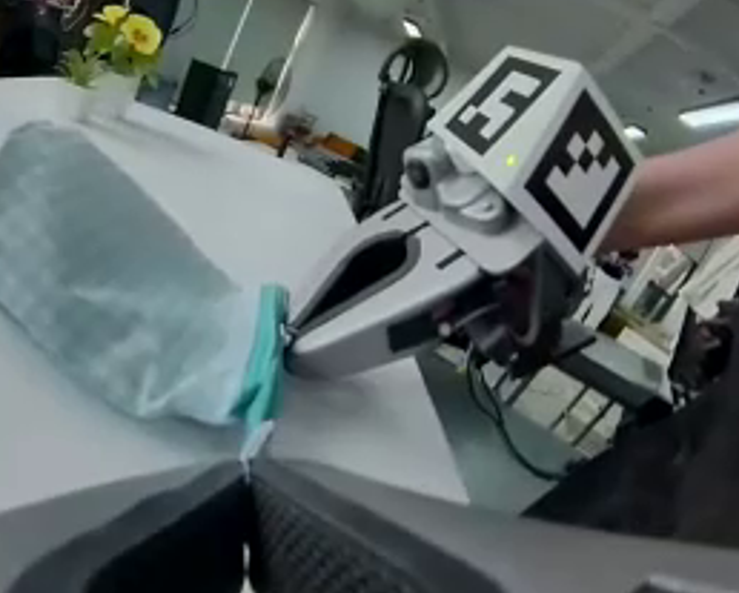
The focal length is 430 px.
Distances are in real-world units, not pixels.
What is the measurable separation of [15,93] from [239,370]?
58.5 cm

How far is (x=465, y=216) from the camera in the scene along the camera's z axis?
0.21 meters

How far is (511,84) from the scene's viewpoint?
0.20 meters

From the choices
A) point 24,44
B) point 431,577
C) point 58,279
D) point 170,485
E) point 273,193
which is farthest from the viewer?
point 24,44

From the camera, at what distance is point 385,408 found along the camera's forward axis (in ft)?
0.89

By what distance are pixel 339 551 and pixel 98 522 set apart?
0.04 metres

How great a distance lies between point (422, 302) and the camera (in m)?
0.20

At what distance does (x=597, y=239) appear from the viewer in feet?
0.65

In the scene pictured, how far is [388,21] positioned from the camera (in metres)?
4.81

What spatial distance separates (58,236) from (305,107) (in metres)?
5.60

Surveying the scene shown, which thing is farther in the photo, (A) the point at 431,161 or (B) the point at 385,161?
(B) the point at 385,161

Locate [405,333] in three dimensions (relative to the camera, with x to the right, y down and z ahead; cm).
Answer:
(1.7, 1.7, 20.8)

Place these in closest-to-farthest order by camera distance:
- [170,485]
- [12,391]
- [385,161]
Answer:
[170,485]
[12,391]
[385,161]

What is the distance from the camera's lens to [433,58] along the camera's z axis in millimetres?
1118

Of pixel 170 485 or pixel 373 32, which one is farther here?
pixel 373 32

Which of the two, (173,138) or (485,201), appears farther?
(173,138)

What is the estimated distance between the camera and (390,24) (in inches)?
190.10

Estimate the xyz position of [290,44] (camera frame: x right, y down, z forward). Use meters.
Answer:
(-0.894, -3.331, 5.089)

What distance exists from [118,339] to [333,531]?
0.14m

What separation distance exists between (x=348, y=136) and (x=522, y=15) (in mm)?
2390

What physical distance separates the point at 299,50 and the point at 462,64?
2276 mm

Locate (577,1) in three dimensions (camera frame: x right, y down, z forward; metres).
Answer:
(1.859, -2.334, 3.140)

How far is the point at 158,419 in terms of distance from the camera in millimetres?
167
